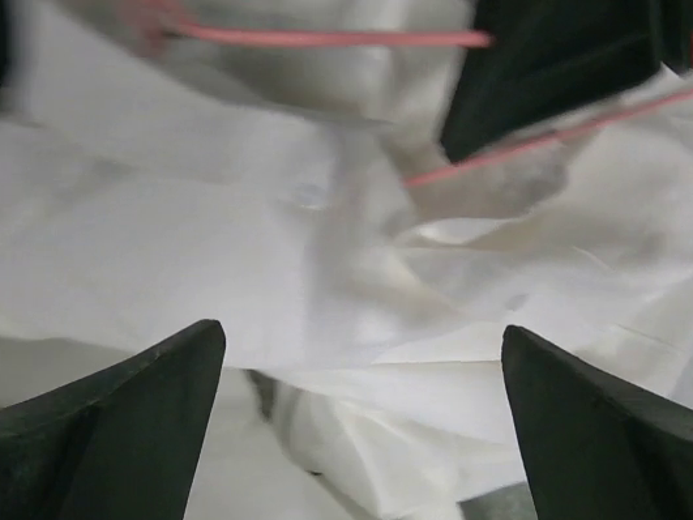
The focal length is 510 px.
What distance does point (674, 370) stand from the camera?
0.275 m

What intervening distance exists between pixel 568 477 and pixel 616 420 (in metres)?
0.025

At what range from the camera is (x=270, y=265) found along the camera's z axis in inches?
9.00

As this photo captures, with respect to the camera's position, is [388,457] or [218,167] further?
[388,457]

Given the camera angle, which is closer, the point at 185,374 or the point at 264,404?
the point at 185,374

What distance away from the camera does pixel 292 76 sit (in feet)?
0.722

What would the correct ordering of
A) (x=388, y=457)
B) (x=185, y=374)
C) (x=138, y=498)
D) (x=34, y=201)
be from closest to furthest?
(x=138, y=498) < (x=185, y=374) < (x=34, y=201) < (x=388, y=457)

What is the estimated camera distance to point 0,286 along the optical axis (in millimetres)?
223

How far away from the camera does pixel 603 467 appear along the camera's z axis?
0.086 m

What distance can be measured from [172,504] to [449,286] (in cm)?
15.4

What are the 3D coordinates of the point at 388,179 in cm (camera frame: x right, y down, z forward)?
(1.9, -3.7, 23.4)

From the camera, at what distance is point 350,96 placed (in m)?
0.228

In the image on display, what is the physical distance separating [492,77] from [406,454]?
0.219 meters

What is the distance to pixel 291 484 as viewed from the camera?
0.946 feet

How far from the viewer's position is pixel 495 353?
10.59 inches

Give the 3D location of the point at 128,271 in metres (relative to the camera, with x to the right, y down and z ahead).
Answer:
(-0.096, 0.005, 0.228)

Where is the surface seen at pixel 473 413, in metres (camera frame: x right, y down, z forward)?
(0.071, 0.086, 0.283)

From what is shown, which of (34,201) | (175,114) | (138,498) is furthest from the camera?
(34,201)

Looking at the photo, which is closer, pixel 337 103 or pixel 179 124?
pixel 179 124

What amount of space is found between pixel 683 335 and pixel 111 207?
0.299 meters

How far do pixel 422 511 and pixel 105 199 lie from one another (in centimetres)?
26.7

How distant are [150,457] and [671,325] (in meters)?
0.279

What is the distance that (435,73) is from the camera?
23.9 centimetres
